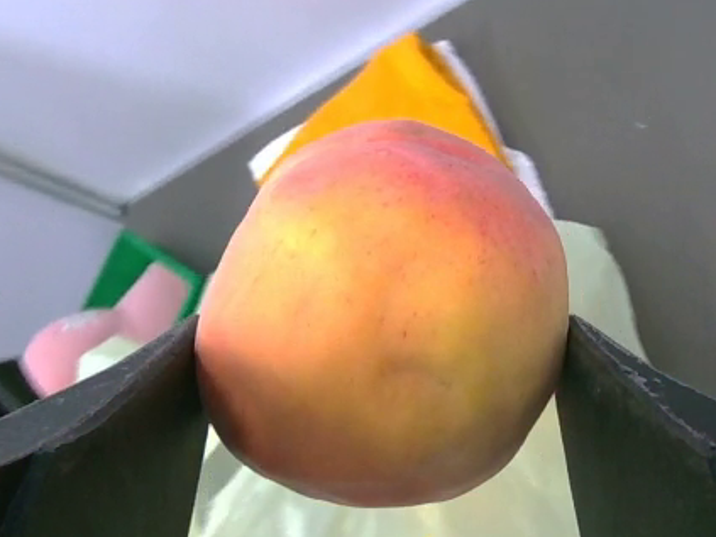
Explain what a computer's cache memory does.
It keeps recently or frequently used data close to the processor so that it can be reached more quickly.
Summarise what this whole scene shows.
A peach is held up close between two dark gripper jaws. Behind it are a pale, blurry surface, something bright orange with white edges, and pink and green items at the left. The background is dark grey with a light area in the upper left.
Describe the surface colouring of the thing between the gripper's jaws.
It has a mottled yellow-orange surface that blends into pinkish red, with a few tiny dark specks.
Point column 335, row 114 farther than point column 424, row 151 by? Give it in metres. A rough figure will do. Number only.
0.52
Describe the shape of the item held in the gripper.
Round, slightly irregular ball
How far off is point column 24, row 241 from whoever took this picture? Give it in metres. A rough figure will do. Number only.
1.00
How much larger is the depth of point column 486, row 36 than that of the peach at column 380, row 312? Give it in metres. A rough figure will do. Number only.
0.50
